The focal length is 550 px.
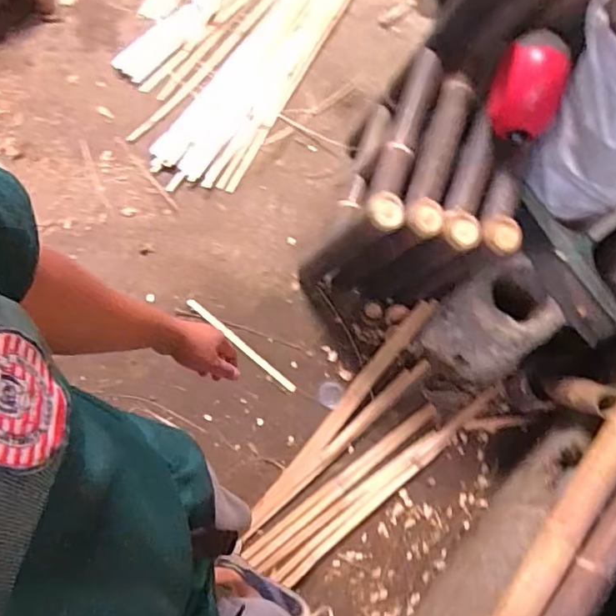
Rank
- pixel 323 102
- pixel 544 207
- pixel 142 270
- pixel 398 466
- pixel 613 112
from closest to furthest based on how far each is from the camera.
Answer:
pixel 613 112
pixel 544 207
pixel 398 466
pixel 142 270
pixel 323 102

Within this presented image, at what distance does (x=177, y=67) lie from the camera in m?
1.76

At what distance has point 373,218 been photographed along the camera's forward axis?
46.77 inches

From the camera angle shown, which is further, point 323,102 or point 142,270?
point 323,102

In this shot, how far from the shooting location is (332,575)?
4.495 feet

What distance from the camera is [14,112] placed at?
1.70 metres

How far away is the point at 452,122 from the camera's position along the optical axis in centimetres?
125.6

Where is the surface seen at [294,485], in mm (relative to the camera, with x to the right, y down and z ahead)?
(-35, 478, 1438)

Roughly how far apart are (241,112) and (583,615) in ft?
5.11

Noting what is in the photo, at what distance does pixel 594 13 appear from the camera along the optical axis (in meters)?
1.00

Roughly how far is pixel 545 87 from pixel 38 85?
1425mm

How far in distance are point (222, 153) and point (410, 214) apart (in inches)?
29.95

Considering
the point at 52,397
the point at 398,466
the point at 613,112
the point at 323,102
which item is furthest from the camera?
the point at 323,102

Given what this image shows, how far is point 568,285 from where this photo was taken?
1.25 meters

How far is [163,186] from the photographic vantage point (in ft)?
5.44

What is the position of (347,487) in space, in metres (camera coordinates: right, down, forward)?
(0.106, 0.486, 1.447)

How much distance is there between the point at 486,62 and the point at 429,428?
35.35 inches

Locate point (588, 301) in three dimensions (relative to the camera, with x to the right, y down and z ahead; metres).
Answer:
(0.631, -0.011, 1.248)

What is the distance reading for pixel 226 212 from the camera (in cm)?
165.4

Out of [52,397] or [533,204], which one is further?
[533,204]

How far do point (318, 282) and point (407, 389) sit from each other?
15.36 inches

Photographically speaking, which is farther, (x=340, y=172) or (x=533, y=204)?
(x=340, y=172)

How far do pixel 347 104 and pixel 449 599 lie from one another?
4.813 feet
